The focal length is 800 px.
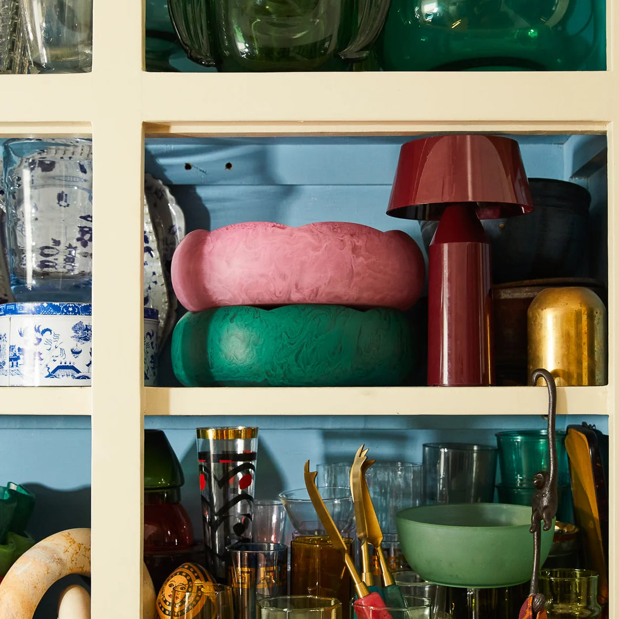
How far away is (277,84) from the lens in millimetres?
773

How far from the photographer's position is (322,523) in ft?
2.91

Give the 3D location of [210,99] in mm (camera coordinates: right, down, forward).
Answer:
(-96, -203, 771)

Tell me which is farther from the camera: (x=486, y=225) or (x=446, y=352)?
(x=486, y=225)

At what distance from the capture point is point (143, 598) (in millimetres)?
767

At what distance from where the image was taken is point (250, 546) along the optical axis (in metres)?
0.87

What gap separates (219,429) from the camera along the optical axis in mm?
922

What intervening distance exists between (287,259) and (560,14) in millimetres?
365

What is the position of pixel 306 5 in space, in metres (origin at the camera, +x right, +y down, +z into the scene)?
(0.00, -0.30, 0.79)

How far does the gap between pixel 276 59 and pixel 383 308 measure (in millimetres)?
277

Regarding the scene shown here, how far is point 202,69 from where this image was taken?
39.9 inches

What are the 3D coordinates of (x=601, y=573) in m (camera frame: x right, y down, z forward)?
(0.30, 0.28, 0.83)

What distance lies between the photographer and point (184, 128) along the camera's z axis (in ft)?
2.58

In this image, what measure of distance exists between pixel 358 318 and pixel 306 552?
0.26 meters

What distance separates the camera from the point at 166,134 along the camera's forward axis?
0.80 m

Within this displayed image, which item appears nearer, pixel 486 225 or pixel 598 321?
pixel 598 321

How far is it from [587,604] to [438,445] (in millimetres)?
255

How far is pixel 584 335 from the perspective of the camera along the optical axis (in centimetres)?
79

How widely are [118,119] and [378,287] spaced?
31cm

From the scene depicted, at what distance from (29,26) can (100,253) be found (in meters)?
0.26

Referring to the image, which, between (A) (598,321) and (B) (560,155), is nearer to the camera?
(A) (598,321)
